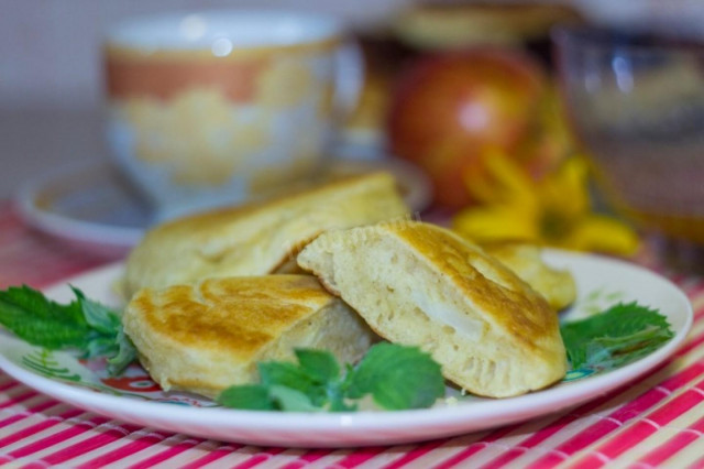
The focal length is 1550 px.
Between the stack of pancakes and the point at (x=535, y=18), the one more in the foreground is the stack of pancakes.
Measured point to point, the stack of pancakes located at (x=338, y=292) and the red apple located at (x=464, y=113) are 0.239 meters apart.
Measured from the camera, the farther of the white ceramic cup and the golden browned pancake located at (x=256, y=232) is the white ceramic cup.
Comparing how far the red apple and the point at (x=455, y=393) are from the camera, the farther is the red apple.
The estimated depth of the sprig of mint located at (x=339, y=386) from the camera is 0.398 meters.
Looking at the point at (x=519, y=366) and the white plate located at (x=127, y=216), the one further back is the white plate located at (x=127, y=216).
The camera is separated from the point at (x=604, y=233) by 0.564 meters.
